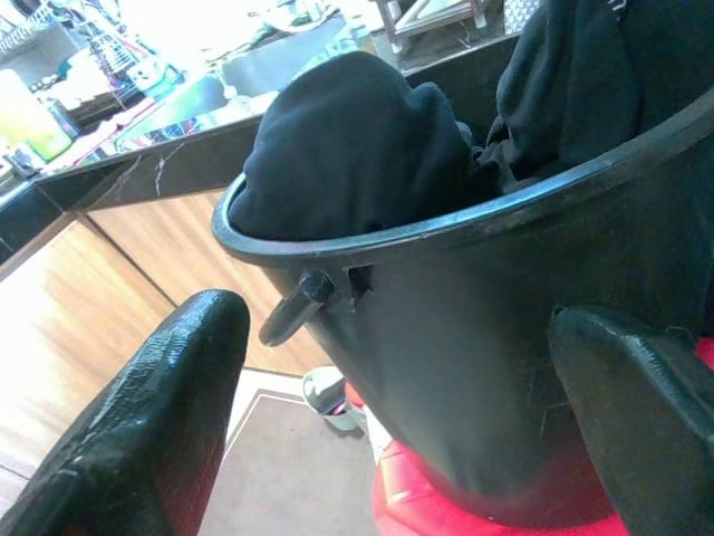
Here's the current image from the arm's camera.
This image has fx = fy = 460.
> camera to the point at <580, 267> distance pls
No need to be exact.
16cm.
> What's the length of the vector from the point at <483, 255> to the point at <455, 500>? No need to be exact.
25cm.
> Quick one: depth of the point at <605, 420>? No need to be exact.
8cm.
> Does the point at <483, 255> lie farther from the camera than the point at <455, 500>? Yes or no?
No.
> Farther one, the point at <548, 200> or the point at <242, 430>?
The point at <242, 430>.
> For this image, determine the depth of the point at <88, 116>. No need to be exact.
113cm.
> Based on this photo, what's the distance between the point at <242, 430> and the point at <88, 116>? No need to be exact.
95cm.
